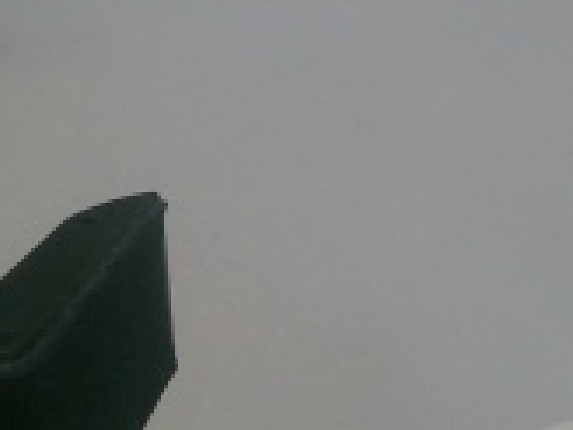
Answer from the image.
Q1. please estimate depth for the spot at (172,180)
A1. Close to 30.9cm.

Q2. Give the depth of the spot at (508,180) relative to the camera.
A2. 28.3cm or so.

Q3. What's the camera depth reading for the spot at (400,50)?
A3. Roughly 35.5cm from the viewpoint.

Q4. From where this photo was taken, how far away is the spot at (120,148)?
A4. Approximately 32.9cm.

Q5. Using depth, how far is the spot at (120,148) from the spot at (207,316)?
A5. Straight line: 10.4cm.

Q6. Is the spot at (455,225) more in the foreground than the spot at (344,382)? Reply YES or NO.
A6. NO

Q7. Please report the distance between the lens and the spot at (207,316).
A7. 25.7cm, roughly.

Q8. What's the length of the vector from the spot at (172,180) to the spot at (508,180)?
A8. roughly 13.2cm

